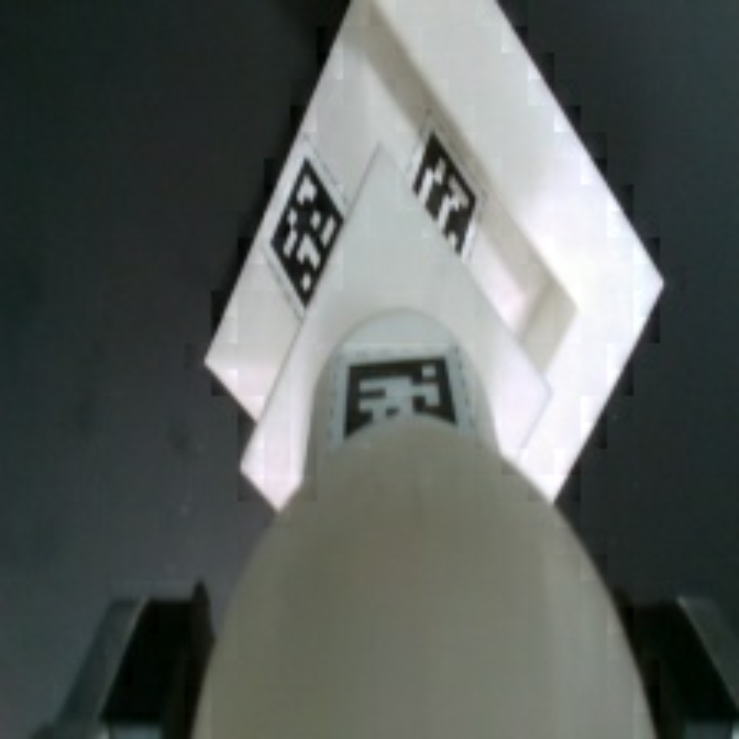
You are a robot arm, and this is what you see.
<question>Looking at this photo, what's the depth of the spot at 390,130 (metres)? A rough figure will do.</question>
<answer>Approximately 0.16 metres.</answer>
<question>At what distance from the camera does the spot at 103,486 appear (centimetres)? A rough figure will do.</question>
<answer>20 centimetres or so.</answer>
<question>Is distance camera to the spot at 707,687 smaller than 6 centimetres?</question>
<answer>no</answer>
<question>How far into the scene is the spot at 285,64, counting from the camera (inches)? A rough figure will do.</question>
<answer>Estimated at 7 inches.</answer>
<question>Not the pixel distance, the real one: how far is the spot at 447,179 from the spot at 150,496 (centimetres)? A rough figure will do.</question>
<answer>About 13 centimetres apart.</answer>
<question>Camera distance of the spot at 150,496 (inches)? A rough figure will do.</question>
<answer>Approximately 8 inches.</answer>
